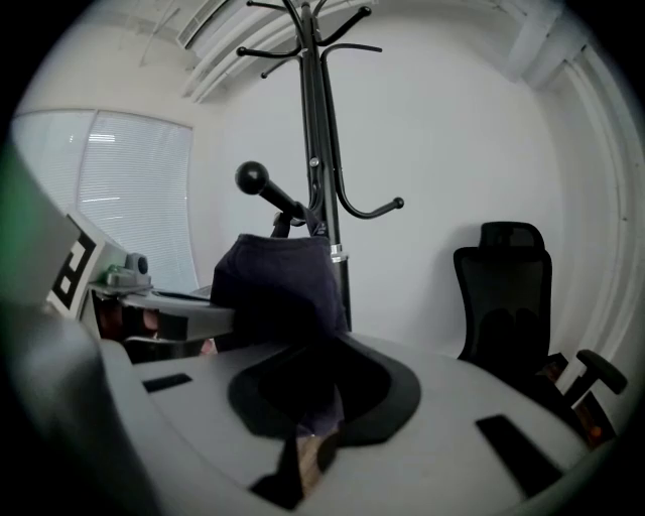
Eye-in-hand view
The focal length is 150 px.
In the actual world, the spot at pixel <222, 244> is how far from the spot at pixel <199, 235> (centimetres)?
roughly 27.4 cm
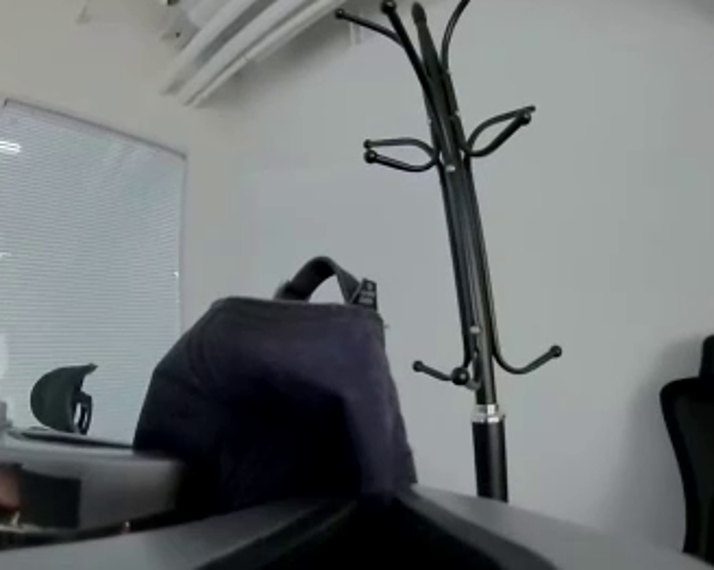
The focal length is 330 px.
In the actual world, the spot at pixel <64, 340> is how far from the spot at pixel <303, 129> (centimetres)?
roughly 161.3 cm
